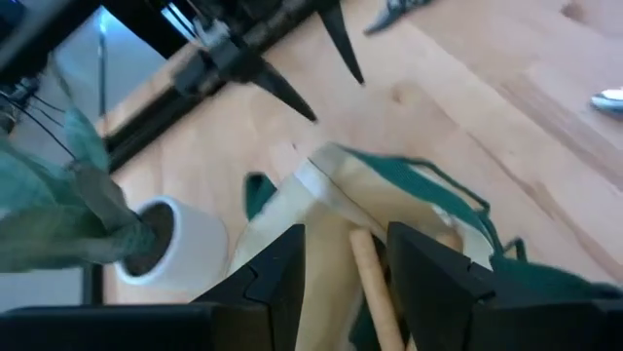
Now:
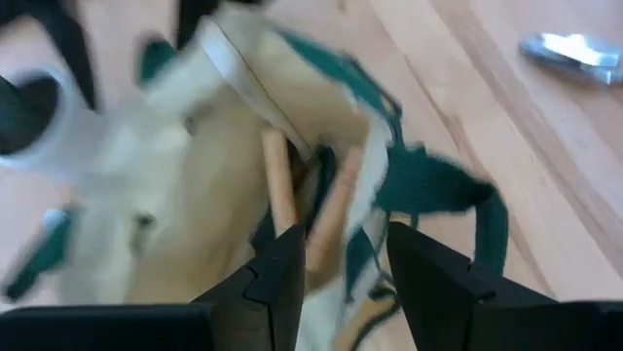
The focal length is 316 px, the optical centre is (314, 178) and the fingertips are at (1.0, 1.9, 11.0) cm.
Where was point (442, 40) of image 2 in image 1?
[503, 111]
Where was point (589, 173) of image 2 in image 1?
out of view
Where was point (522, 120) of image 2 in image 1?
[618, 176]
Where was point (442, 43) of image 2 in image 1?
[504, 114]
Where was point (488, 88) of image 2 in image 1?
[567, 150]
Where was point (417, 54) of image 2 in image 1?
[480, 128]
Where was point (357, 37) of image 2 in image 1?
[416, 122]
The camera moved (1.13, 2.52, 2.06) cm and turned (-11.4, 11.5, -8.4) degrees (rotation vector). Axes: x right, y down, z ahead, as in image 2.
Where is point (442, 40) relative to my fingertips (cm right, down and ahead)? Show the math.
Same point in image 1: (503, 111)
Lens distortion: small
Without the rotation = (503, 111) rotated by (11.4, -11.5, 8.4) degrees = (444, 75)
Disparity in y = 75 - 40 = 35 px
Pixels from centre = 75 - 178 = -103 px
Depth = (focal length · move down - pixels from centre · move ahead) / disparity = (316 · 2.52 - (-103) · 2.06) / 35 = (796.32 - (-212.18)) / 35 = 1008.5 / 35 = 28.8 cm
Right of the camera ≈ 11.9 cm
Down from the camera ≈ -12.7 cm
Offset = (right, down, depth) - fingertips = (11.9, -12.7, 28.8) - (1.0, 1.9, 11.0) = (10.9, -14.6, 17.8) cm
Between the fingers? no
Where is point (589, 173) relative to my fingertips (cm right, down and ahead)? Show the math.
Same point in image 1: out of view, so can't triangulate
Estimated depth ≈ 22.8 cm
Right of the camera ≈ 20.2 cm
Down from the camera ≈ -0.4 cm
Offset = (right, down, depth) - fingertips = (20.2, -0.4, 22.8) - (1.0, 1.9, 11.0) = (19.2, -2.3, 11.8) cm
Between the fingers? no
